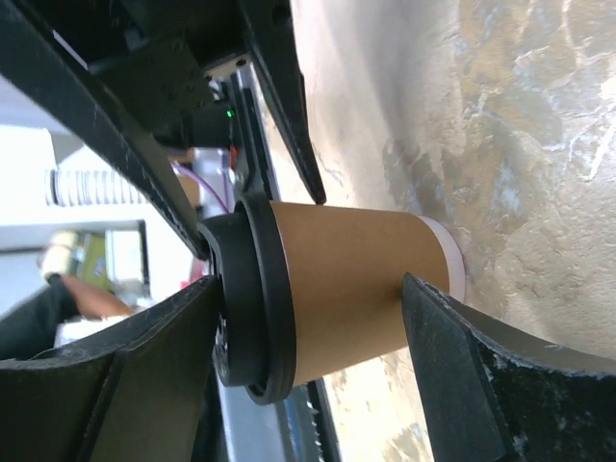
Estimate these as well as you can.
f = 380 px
Which of the surface at column 272, row 205 and the surface at column 0, row 252 is at the front, depth-wise?
[1] the surface at column 0, row 252 [2] the surface at column 272, row 205
Answer: [2] the surface at column 272, row 205
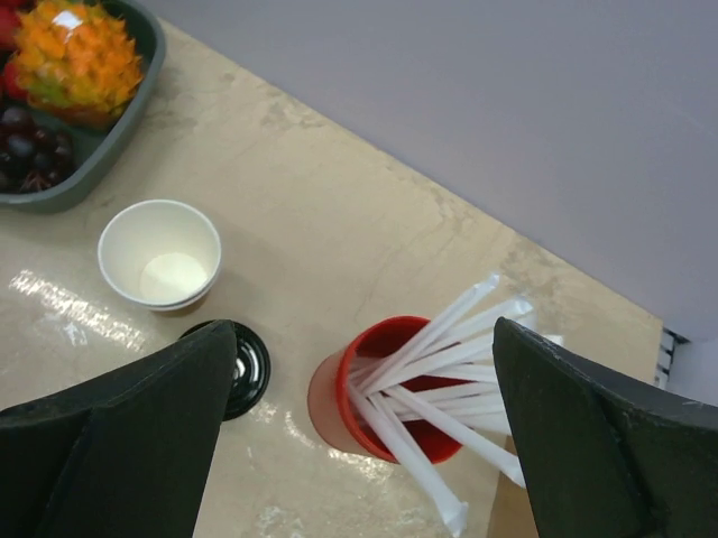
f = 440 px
Which of the surface at column 318, row 499 and the surface at column 627, row 463 is at the front, depth-wise?
[1] the surface at column 627, row 463 [2] the surface at column 318, row 499
Answer: [1] the surface at column 627, row 463
